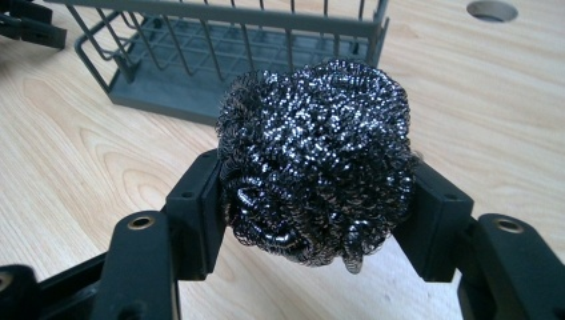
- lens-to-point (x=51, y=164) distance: 237 mm
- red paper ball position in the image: Not in view
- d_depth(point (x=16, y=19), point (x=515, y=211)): 118 mm
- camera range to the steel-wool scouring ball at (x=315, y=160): 71 mm
